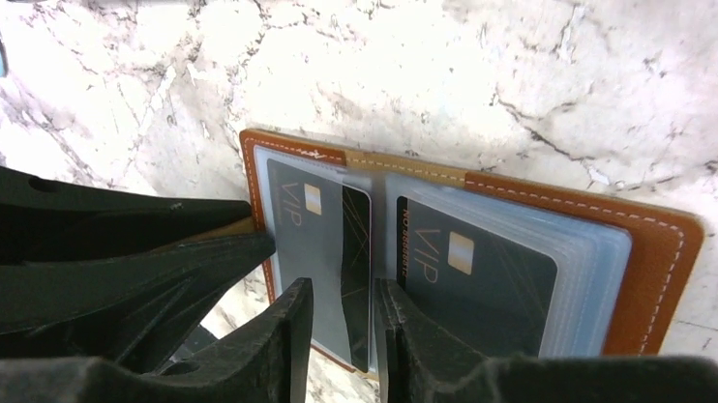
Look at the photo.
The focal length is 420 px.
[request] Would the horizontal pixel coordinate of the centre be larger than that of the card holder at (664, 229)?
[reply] No
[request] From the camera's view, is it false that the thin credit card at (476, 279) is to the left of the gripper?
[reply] Yes
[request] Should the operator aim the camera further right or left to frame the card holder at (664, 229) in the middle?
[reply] Right
